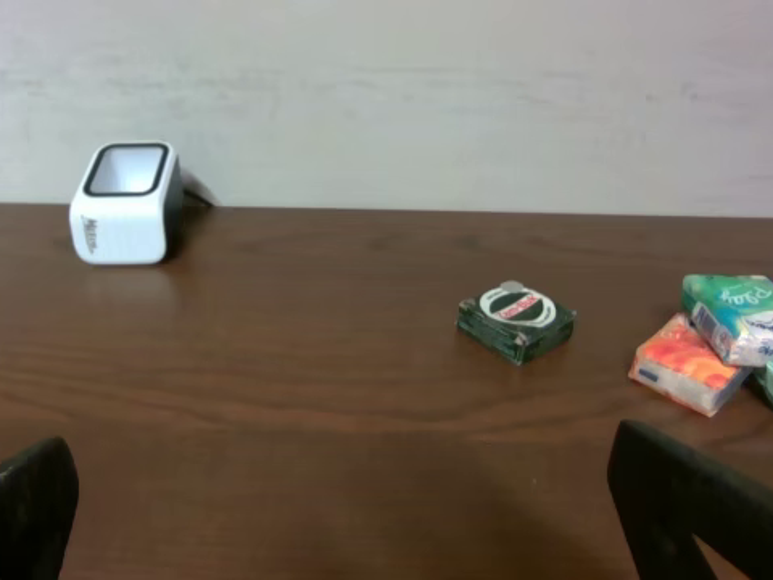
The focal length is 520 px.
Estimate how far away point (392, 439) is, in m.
0.32
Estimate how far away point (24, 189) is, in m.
0.64
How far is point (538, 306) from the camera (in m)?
0.40
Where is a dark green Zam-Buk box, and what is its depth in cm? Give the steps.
Position in the image: (514, 319)
Opposite edges: (471, 298), (558, 344)
Apparent size = sqrt((558 - 471)^2 + (344 - 298)^2) = 98 px
True size ≈ 7.1 cm
Distance from the camera = focal length * true size / apparent size = 520 * 7.1 / 98 = 37.7 cm
